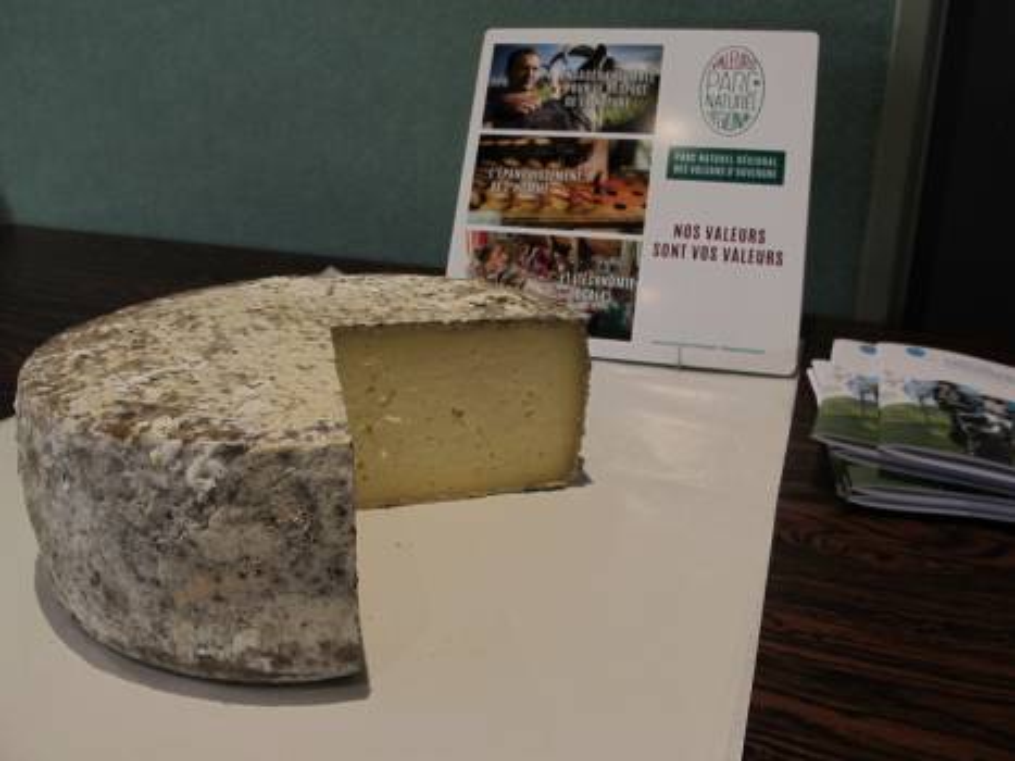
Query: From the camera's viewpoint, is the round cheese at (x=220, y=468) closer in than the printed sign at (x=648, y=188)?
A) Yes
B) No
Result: A) Yes
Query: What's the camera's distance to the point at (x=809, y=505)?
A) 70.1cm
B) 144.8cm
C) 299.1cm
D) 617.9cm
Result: A) 70.1cm
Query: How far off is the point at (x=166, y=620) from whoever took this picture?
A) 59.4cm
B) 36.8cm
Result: A) 59.4cm
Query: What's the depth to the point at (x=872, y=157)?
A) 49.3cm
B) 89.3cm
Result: B) 89.3cm
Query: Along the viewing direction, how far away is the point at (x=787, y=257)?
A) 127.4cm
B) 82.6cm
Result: B) 82.6cm
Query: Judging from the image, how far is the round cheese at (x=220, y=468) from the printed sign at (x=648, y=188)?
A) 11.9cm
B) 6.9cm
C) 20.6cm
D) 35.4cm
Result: D) 35.4cm
